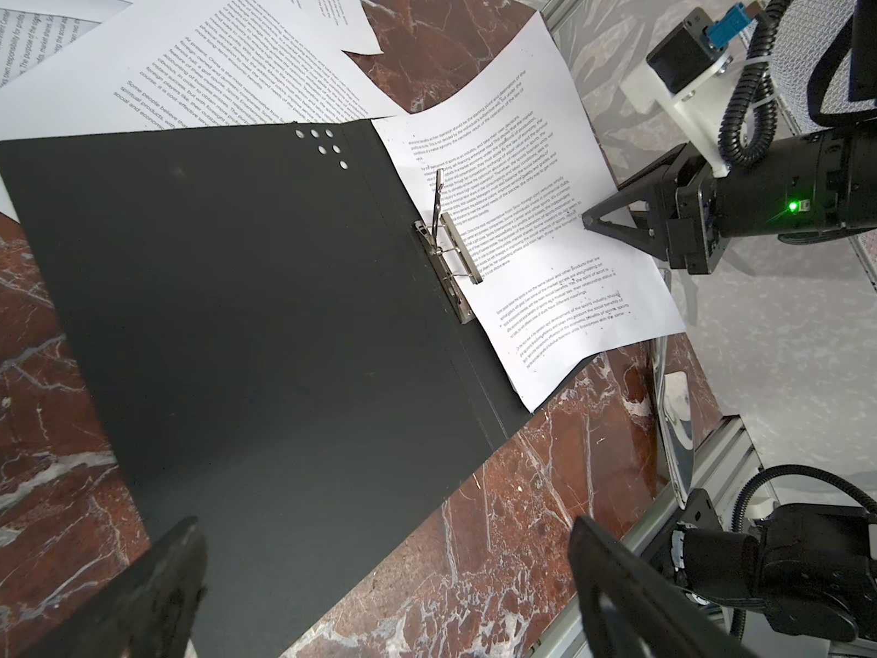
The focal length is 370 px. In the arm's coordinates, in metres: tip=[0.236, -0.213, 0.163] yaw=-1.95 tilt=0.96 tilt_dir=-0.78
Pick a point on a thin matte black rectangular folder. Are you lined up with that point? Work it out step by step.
Thin matte black rectangular folder: pixel (302, 398)
Going straight down, the gripper lands at: (256, 512)
Gap right in the picture: about 0.022 m
Gap up in the picture: about 0.065 m
Picture right, in the arm's axes = (cos(yaw), sin(yaw)) = (cos(-1.95), sin(-1.95)) = (-0.370, -0.929)
Picture up, in the arm's axes = (-sin(yaw), cos(yaw)) = (0.929, -0.370)
Move = gap right * picture right + gap up * picture up = 0.022 * (-0.370, -0.929) + 0.065 * (0.929, -0.370) = (0.052, -0.044) m
Goal = tip + move = (0.236, -0.213) + (0.052, -0.044) = (0.288, -0.257) m
Distance to move = sqrt(0.052^2 + (-0.044)^2) = 0.068 m
Lined up (within 0.02 m)? 0.068 >= 0.02, so no
